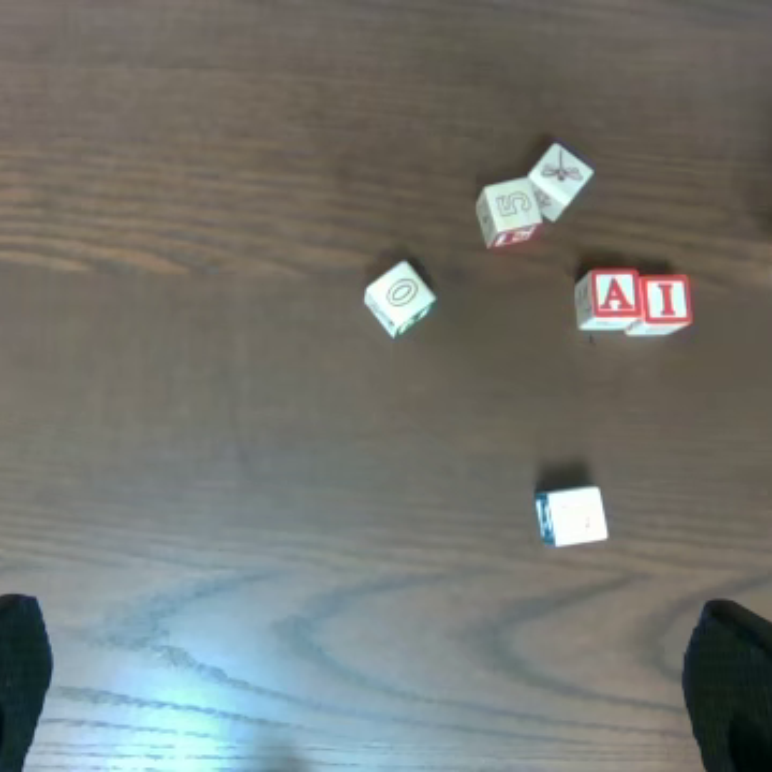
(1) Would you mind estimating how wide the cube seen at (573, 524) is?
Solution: 0.037 m
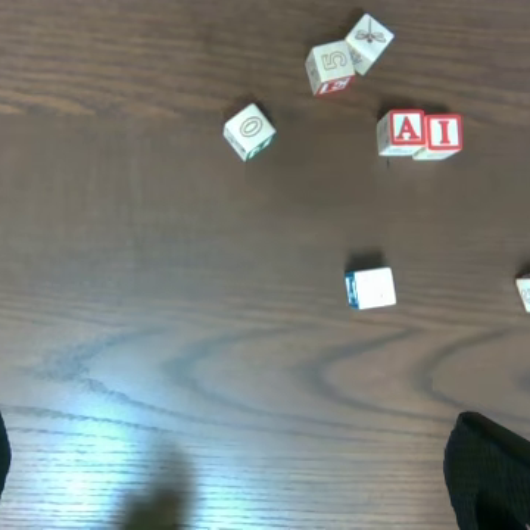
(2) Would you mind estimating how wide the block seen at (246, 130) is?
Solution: 0.035 m
